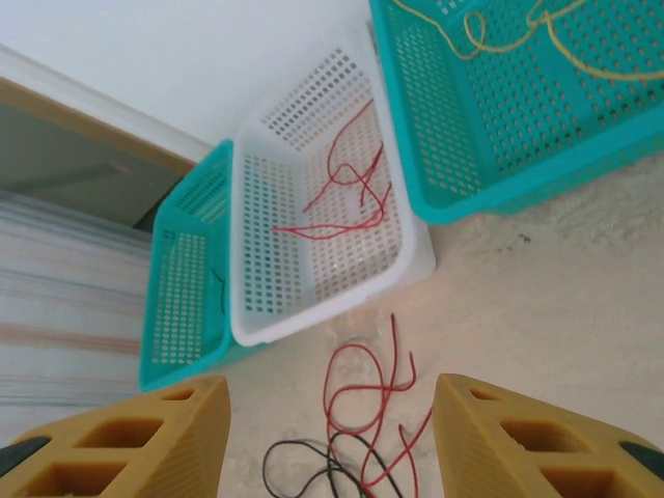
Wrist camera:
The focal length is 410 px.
the teal basket at (503, 132) horizontal side vs hand: right
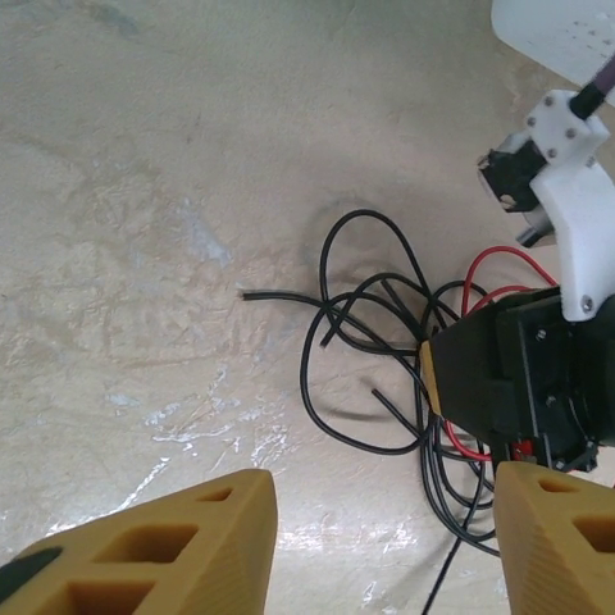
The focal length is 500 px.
the white perforated plastic basket at (570, 37) horizontal side vs hand: right
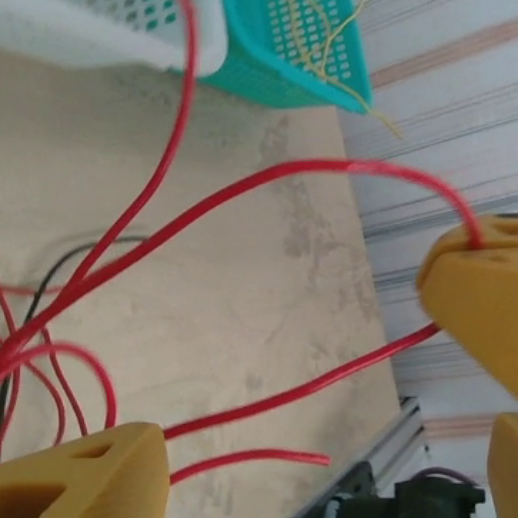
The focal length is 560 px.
the teal basket at (261, 70) horizontal side vs hand: left
